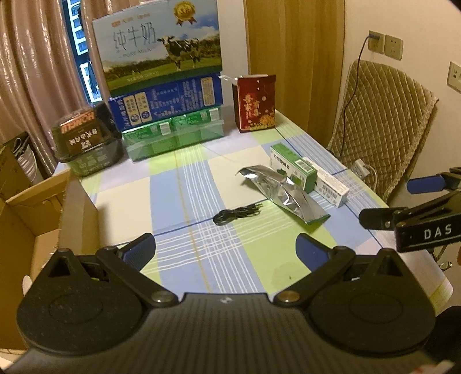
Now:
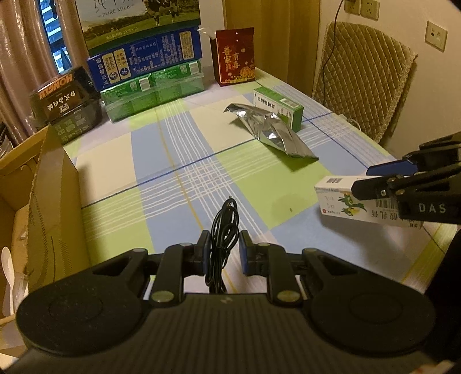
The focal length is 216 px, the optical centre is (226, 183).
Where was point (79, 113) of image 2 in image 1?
[101, 150]
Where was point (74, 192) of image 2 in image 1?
[93, 234]
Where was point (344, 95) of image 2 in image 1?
[364, 138]
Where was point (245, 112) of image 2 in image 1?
[258, 176]
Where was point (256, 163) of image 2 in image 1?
[265, 226]
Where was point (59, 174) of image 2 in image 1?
[80, 220]
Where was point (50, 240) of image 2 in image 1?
hidden
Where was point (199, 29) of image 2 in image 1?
[220, 76]
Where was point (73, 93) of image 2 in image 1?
[94, 131]
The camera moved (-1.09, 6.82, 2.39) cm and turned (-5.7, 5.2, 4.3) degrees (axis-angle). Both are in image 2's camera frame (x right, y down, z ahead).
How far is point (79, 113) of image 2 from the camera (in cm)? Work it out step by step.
Match in image 1: (101, 150)
Lens distortion: too large to triangulate
Estimated depth: about 42.6 cm
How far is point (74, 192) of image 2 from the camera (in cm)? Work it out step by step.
Match in image 1: (93, 234)
Lens distortion: too large to triangulate
Estimated depth: about 30.8 cm
